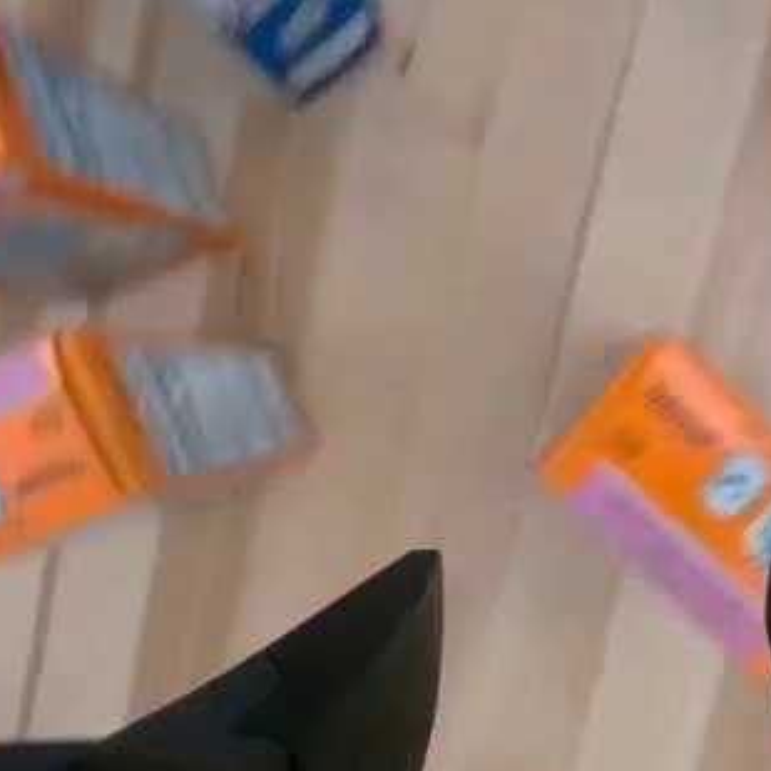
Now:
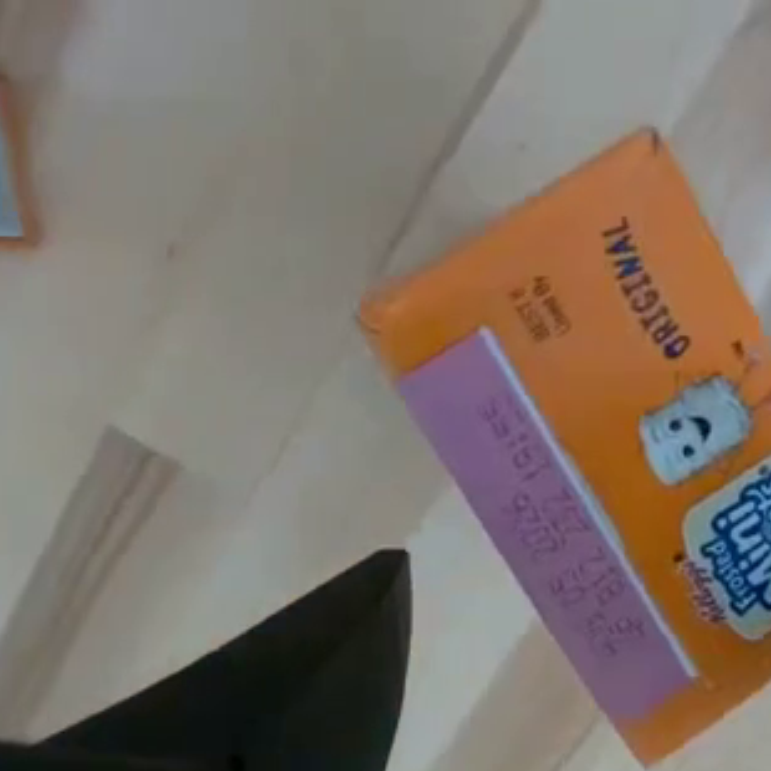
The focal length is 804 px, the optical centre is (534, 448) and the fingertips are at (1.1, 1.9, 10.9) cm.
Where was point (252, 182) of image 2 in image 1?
[447, 363]
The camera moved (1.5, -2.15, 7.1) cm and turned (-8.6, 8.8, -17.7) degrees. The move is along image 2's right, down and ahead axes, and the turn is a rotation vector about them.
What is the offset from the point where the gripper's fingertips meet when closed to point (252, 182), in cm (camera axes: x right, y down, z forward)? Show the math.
In image 1: (447, 363)
Lens distortion: small
Corrected for the turn = (447, 363) rotated by (8.6, -8.8, 17.7) degrees = (367, 192)
Shift in x = 367 - 252 = 115 px
Pixels from centre = 367 - 534 = -167 px
Depth = (focal length * move right - pixels from centre * move ahead) / shift = (804 * 1.5 - (-167) * 7.1) / 115 = (1206 - (-1185.7)) / 115 = 2391.7 / 115 = 20.8 cm
Right of the camera = (x - centre x) * depth / focal length = (252 - 534) * 20.8 / 804 = -7.3 cm
Down from the camera = (y - centre y) * depth / focal length = (182 - 448) * 20.8 / 804 = -6.9 cm
Offset = (right, down, depth) - fingertips = (-7.3, -6.9, 20.8) - (1.1, 1.9, 10.9) = (-8.4, -8.8, 9.9) cm
Between the fingers? no
